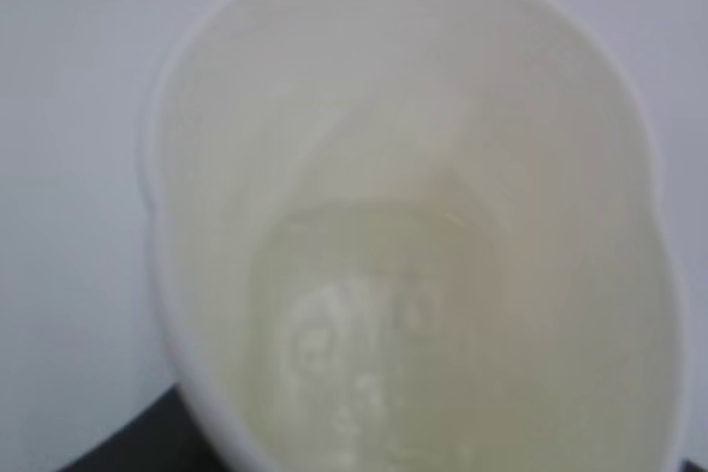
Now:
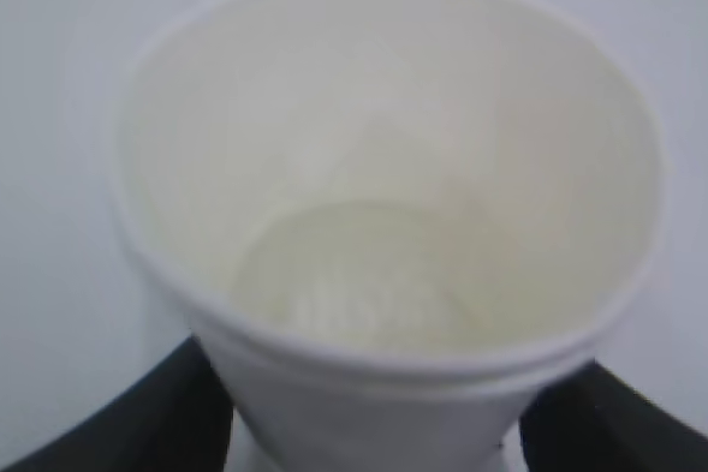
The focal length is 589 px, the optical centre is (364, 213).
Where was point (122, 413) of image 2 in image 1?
on the gripper
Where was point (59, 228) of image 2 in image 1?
[47, 395]
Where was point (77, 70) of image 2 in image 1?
[64, 215]
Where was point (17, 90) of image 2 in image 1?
[6, 238]
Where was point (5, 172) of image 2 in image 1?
out of view
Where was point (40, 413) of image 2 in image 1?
out of view
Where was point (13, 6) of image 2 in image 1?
[1, 139]
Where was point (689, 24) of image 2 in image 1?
[624, 170]
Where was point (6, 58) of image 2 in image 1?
out of view
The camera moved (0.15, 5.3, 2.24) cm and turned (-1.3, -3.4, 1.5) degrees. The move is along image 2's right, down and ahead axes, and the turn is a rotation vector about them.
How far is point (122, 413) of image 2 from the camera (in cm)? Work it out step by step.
In image 1: it moves with the camera, so can't triangulate
Depth by eye ≈ 8.8 cm
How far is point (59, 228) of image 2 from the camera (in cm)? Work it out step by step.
In image 1: (47, 395)
Lens distortion: small
Without the rotation = (47, 395) rotated by (1.3, 3.4, -1.5) degrees = (97, 383)
Shift in y = 383 − 228 = 155 px
Pixels from centre = 383 − 213 = 170 px
Depth = (focal length × move down − pixels from centre × move ahead) / shift = (589 × 5.3 − 170 × 2.24) / 155 = (3121.7 − 380.8) / 155 = 2740.9 / 155 = 17.7 cm
